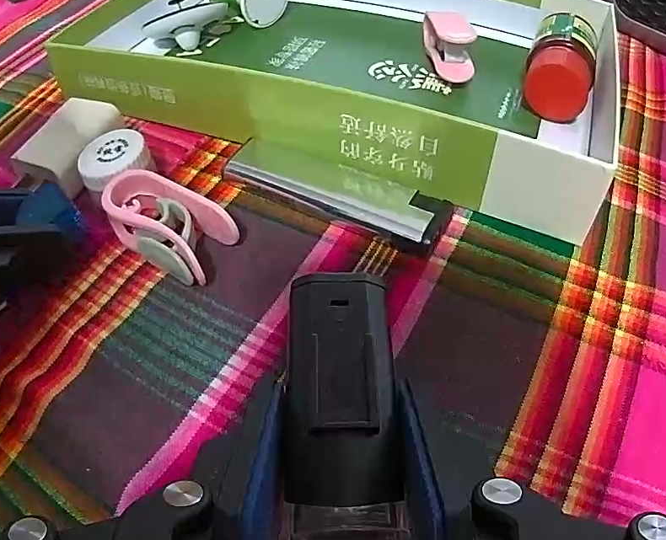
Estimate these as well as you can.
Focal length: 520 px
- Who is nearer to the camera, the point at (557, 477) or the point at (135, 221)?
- The point at (557, 477)
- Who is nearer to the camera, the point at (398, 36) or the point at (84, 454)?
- The point at (84, 454)
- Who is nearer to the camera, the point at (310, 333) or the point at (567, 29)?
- The point at (310, 333)
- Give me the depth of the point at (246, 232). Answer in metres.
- Roughly 0.167 meters
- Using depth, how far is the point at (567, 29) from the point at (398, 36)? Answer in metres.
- Roughly 0.088 meters
